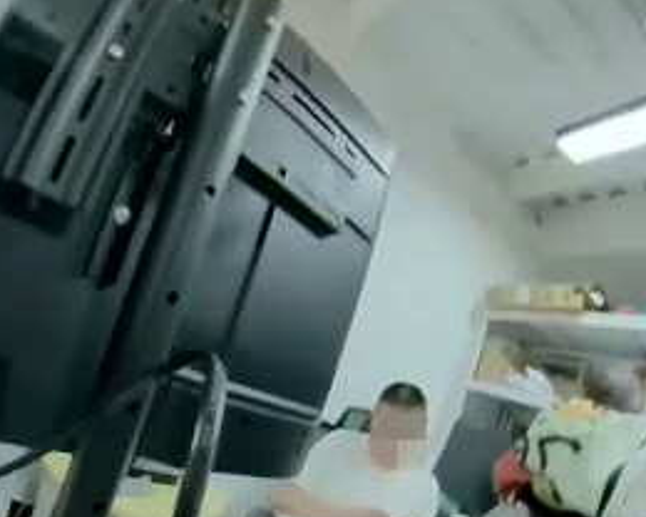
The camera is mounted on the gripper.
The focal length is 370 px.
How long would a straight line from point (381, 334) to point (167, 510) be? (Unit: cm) 132.9 cm
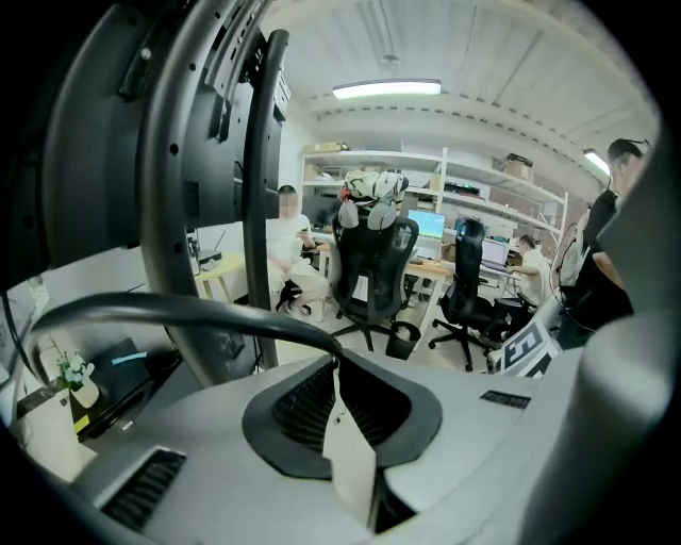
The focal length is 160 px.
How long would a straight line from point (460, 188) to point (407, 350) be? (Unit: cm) 239.9 cm
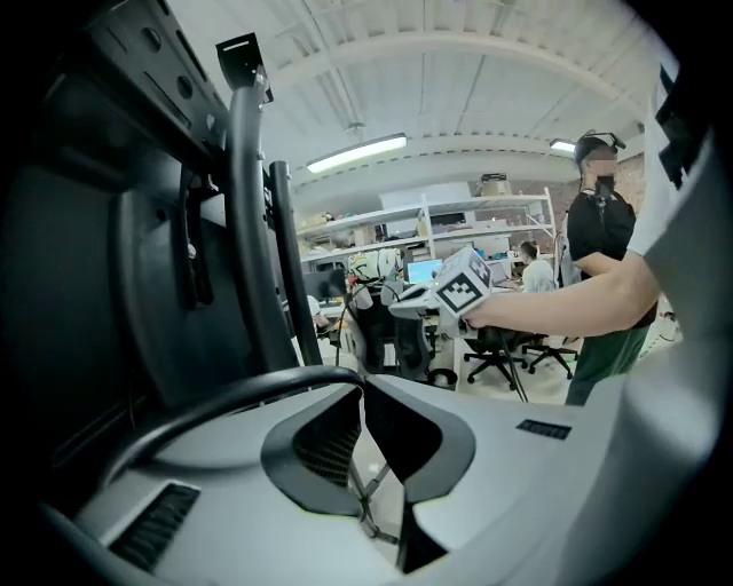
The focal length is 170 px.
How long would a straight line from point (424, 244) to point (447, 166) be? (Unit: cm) 154.8 cm
